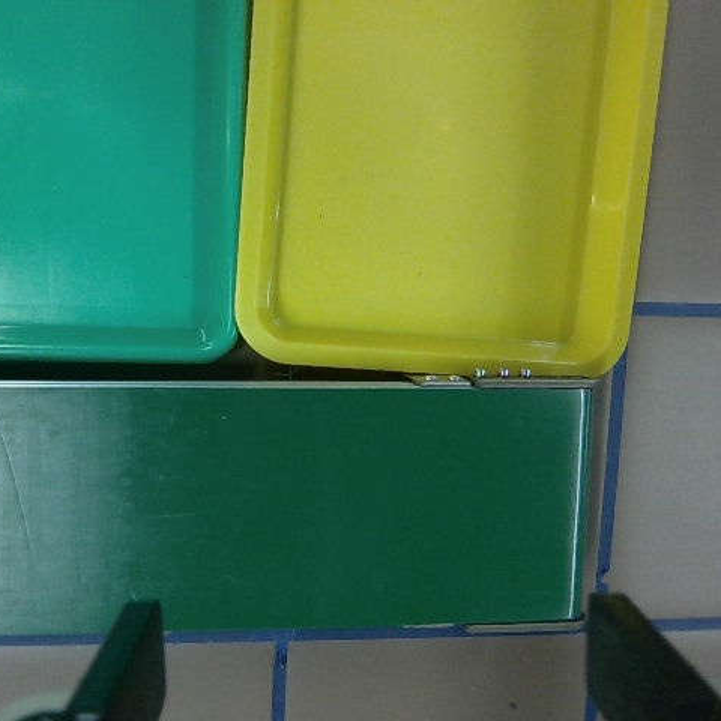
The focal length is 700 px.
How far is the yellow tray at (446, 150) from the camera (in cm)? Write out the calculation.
Actual size ≈ 26.1 cm
Opposite edges: (244, 168), (644, 191)
Apparent size = √((644 − 244)² + (191 − 168)²) = 401 px
Distance = focal length × actual size / apparent size = 700 × 26.1 / 401 = 45.6 cm
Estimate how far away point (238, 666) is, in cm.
49.9
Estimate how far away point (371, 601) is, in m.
0.429
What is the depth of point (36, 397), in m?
0.397
